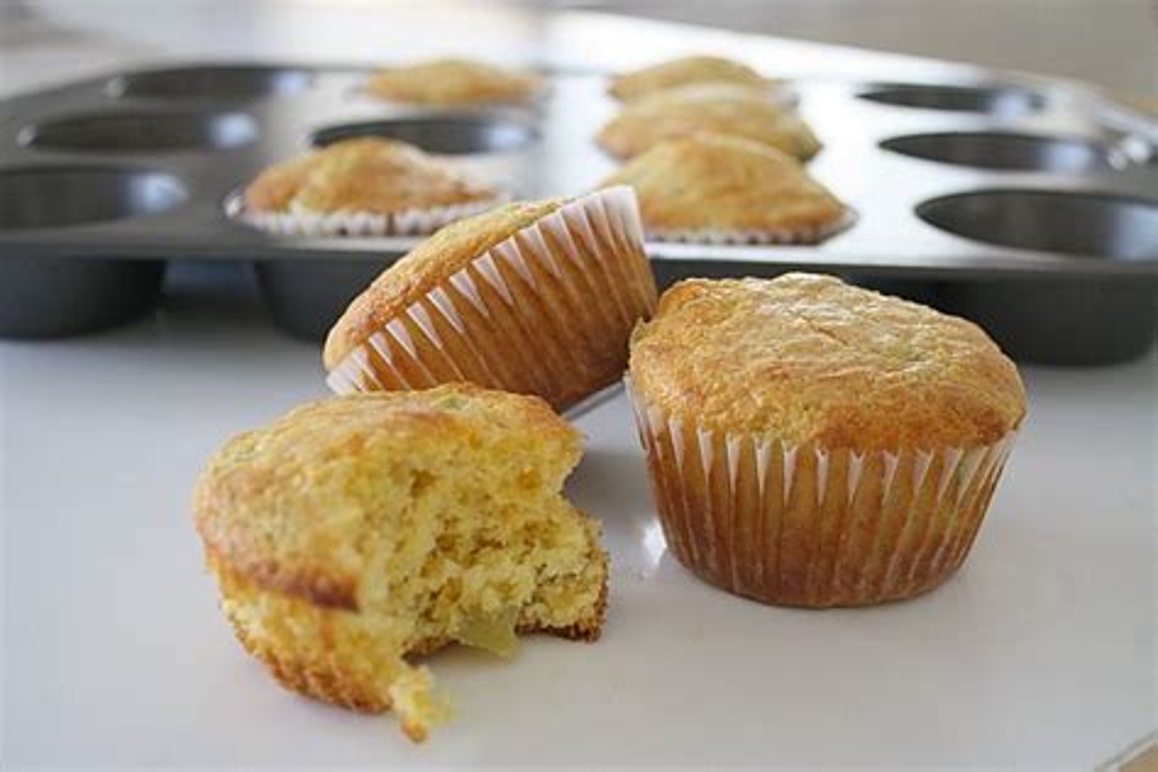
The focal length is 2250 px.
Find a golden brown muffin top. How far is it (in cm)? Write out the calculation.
Position in the image: (340, 477)
Edge pixels: (203, 536), (546, 404)
Size in the image = sqrt((546 - 203)**2 + (536 - 404)**2) = 368 px
Real size ~ 6.2 cm
Distance = focal length * real size / size in the image = 2250 * 6.2 / 368 = 37.9 cm
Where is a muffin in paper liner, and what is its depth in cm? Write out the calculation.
Position in the image: (819, 436)
Edge pixels: (629, 387), (1000, 475)
Size in the image = sqrt((1000 - 629)**2 + (475 - 387)**2) = 381 px
Real size ~ 7.0 cm
Distance = focal length * real size / size in the image = 2250 * 7.0 / 381 = 41.3 cm
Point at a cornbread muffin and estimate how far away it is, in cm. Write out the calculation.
Position in the image: (396, 541)
Edge pixels: (211, 560), (592, 521)
Size in the image = sqrt((592 - 211)**2 + (560 - 521)**2) = 383 px
Real size ~ 6.6 cm
Distance = focal length * real size / size in the image = 2250 * 6.6 / 383 = 38.8 cm
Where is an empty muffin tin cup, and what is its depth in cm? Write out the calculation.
Position in the image: (1007, 152)
Edge pixels: (880, 145), (1125, 157)
Size in the image = sqrt((1125 - 880)**2 + (157 - 145)**2) = 245 px
Real size ~ 7.3 cm
Distance = focal length * real size / size in the image = 2250 * 7.3 / 245 = 67.0 cm
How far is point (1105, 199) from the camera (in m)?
0.584
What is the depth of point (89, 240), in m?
0.528
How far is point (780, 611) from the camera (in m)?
0.418
